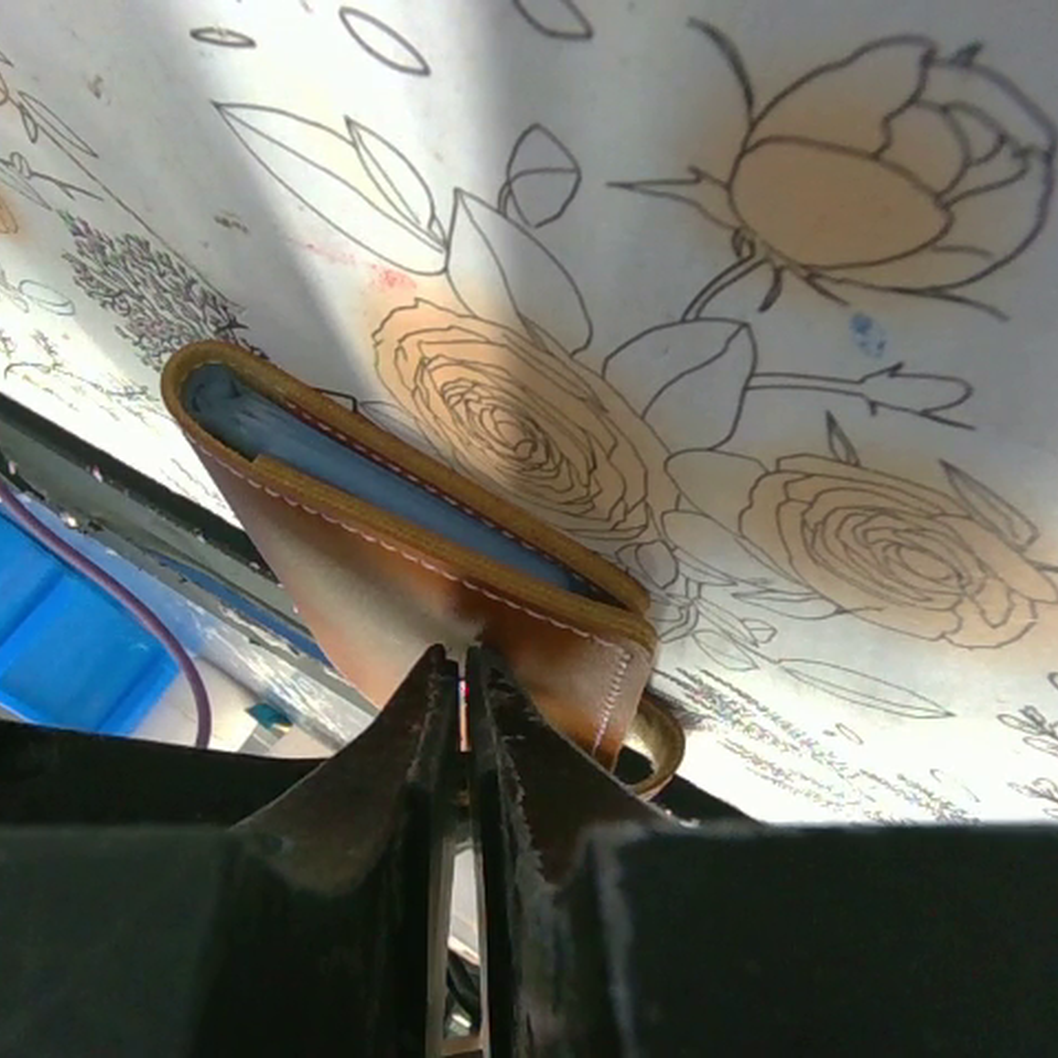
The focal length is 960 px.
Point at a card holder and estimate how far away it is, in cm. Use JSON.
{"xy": [411, 560], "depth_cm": 12.9}
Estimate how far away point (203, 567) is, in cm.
34.2
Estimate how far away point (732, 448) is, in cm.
8.5
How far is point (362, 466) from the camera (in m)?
0.13
